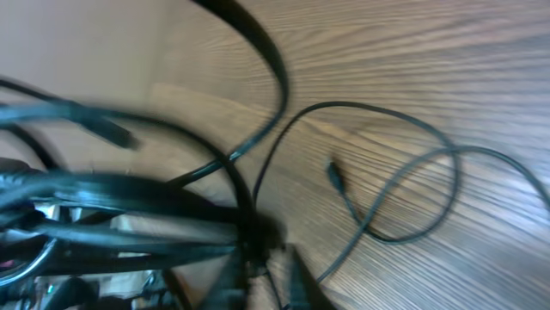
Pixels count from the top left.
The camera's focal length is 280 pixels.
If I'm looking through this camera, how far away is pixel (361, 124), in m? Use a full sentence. Seen from the camera, pixel (361, 124) lies at a depth of 0.304 m.
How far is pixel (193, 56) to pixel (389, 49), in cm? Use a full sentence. The real-world distance between pixel (193, 56) and pixel (389, 49) is approximately 50.9 cm.
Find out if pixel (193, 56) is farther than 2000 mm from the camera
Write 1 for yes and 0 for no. 0
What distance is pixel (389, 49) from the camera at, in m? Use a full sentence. Pixel (389, 49) has a depth from the camera of 0.295 m.
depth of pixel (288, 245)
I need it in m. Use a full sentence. From the viewpoint of this photo, pixel (288, 245) is 0.351 m away.
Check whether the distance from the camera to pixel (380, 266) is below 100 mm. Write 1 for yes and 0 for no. 0
